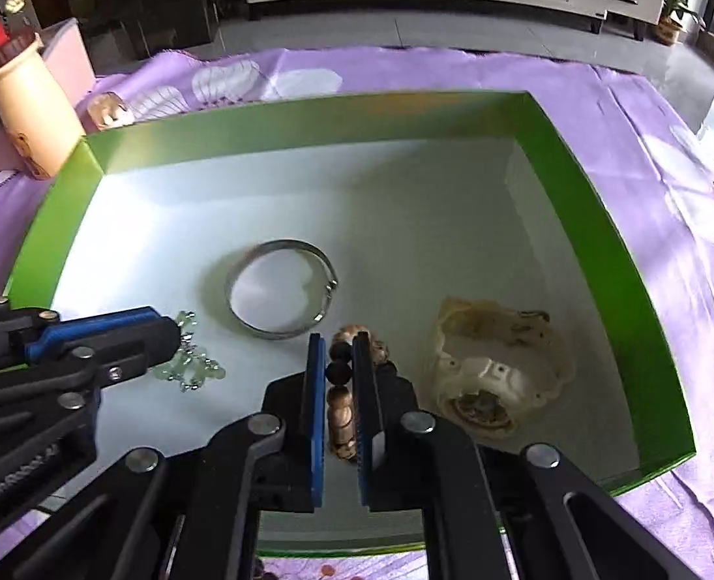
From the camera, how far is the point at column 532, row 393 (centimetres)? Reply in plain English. It's 14.5 cm away.
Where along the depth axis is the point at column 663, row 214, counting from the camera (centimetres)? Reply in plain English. It's roughly 24.1 cm from the lens.
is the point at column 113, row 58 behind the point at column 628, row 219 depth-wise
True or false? true
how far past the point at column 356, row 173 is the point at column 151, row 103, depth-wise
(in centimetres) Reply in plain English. Looks like 9.4 cm.
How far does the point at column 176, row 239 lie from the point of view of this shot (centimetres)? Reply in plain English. About 23.8 cm from the camera.
